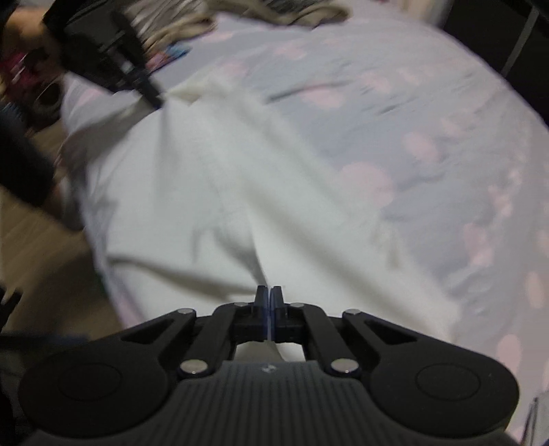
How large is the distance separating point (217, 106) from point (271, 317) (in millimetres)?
280

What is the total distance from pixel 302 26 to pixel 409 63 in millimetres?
302

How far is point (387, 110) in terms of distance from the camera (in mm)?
378

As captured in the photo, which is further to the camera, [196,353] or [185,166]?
[185,166]

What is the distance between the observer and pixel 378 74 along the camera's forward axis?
43.6cm

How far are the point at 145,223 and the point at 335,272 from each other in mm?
180

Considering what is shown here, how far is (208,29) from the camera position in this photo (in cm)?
46.3

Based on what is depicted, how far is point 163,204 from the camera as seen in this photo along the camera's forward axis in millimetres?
233

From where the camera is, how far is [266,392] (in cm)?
4.7

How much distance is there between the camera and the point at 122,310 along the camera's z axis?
0.743 feet

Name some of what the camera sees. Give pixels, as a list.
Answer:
- white garment [213,192]
- floor [38,247]

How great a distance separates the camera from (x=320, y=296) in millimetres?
203

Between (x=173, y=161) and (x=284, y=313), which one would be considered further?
(x=173, y=161)

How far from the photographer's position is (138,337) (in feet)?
0.228

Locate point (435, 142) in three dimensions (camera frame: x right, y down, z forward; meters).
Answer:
(0.284, -0.151, 0.358)

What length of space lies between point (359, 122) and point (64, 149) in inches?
19.10

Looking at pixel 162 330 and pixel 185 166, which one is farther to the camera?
pixel 185 166

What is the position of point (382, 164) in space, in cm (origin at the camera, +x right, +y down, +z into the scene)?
(15.1, -9.0, 31.7)
